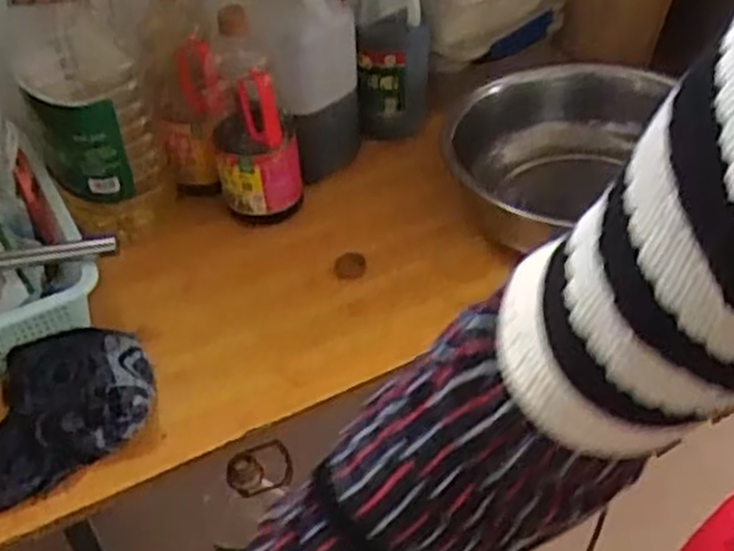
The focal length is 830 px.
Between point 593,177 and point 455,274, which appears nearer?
point 455,274

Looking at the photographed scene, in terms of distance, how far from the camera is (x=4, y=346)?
0.914 metres

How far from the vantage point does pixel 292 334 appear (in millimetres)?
994

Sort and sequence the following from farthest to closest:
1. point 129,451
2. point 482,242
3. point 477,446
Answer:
1. point 482,242
2. point 129,451
3. point 477,446

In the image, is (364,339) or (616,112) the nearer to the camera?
(364,339)

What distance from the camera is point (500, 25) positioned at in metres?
1.286

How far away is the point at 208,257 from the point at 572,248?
2.684 feet

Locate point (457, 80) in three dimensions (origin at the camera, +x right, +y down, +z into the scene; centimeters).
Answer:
(14.0, -29.7, 128.2)

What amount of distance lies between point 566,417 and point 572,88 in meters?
0.964

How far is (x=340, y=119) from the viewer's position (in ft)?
3.879

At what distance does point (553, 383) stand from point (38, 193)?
2.820 feet

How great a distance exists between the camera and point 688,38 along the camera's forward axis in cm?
143.7

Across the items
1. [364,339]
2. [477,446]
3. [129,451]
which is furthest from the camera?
[364,339]

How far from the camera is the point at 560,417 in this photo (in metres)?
0.319

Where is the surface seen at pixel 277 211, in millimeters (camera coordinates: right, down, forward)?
(-119, -86, 1134)

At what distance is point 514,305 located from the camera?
33.9 centimetres

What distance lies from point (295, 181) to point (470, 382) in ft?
2.605

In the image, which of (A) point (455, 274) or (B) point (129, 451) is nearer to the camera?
(B) point (129, 451)

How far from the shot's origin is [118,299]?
99.4cm

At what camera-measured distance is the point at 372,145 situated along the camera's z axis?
1273 millimetres

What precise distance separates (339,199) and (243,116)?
0.172 meters

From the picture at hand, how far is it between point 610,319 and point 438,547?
168 millimetres

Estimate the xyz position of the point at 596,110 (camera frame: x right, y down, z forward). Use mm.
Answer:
(329, -235, 1185)
